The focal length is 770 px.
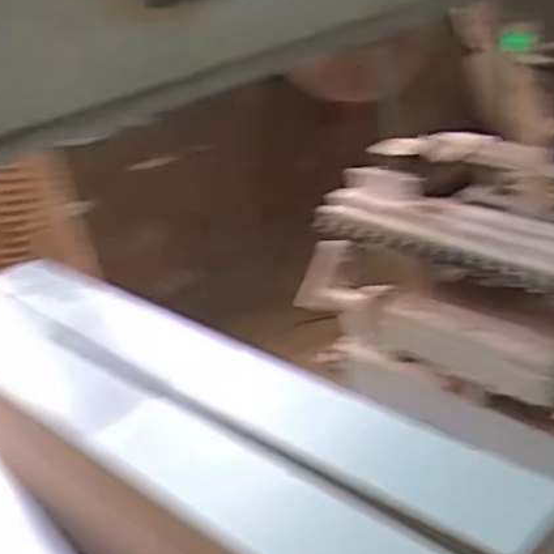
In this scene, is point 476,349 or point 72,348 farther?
point 476,349

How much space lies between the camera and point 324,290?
1.418 meters

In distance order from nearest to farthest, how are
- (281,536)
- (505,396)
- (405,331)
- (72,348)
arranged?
(281,536)
(72,348)
(505,396)
(405,331)

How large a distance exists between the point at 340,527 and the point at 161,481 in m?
0.159

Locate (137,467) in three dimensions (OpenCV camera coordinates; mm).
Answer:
(-110, 153, 622)

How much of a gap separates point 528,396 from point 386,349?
297 mm

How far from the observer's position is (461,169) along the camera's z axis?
1.253 meters

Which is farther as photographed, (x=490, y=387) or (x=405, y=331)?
(x=405, y=331)

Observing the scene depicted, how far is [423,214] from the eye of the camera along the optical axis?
3.925 feet

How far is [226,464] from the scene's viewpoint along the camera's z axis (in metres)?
0.596

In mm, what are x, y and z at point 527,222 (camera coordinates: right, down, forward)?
(357, -77, 1081)

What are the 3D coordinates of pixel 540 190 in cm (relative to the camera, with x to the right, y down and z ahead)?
(39.0, -12.8, 112.6)

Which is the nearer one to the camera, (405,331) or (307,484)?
(307,484)

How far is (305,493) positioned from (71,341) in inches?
15.61

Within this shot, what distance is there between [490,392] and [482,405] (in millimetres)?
34

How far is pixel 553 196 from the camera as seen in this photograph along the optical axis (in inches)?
43.51

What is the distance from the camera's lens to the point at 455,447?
582 mm

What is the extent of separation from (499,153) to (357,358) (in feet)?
1.350

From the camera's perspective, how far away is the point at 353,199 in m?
1.284

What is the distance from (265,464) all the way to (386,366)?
2.323 feet

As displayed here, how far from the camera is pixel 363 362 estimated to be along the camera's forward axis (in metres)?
1.308

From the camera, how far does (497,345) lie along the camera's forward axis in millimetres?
1047

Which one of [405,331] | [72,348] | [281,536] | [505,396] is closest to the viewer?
[281,536]
